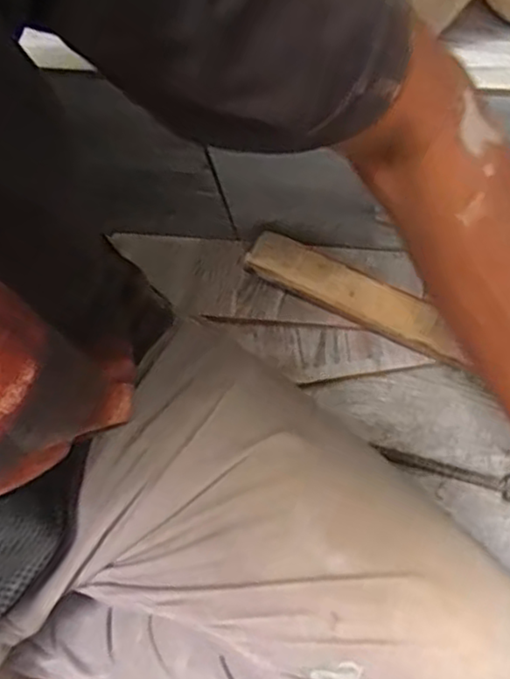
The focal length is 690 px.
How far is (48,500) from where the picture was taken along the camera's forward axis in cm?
39.8

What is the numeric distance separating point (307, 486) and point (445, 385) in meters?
0.189

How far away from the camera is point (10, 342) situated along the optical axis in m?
0.252

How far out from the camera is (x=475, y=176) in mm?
310

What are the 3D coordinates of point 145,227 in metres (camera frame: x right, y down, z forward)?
(-0.093, -0.099, 0.620)

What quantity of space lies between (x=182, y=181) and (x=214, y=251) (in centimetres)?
8.1

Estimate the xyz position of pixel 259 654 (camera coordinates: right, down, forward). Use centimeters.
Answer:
(0.4, 17.3, 38.6)

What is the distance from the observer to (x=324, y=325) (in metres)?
0.555

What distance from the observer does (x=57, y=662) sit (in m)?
0.518

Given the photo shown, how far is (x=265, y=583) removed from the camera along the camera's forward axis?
378 millimetres

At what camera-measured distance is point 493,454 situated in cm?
49.3

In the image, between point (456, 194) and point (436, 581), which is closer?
point (456, 194)

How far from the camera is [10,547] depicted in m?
0.391

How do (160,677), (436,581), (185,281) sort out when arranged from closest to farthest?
(436,581) → (160,677) → (185,281)

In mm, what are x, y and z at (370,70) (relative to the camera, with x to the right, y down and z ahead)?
(47, -107, 270)

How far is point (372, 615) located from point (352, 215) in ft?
0.981

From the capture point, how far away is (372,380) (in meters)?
0.537

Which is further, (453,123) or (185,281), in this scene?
(185,281)

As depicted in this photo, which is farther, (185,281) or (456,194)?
(185,281)

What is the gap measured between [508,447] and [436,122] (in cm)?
28.3

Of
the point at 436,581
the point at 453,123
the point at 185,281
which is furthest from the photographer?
the point at 185,281

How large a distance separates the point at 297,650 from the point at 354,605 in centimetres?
4.2

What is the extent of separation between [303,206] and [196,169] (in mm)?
85
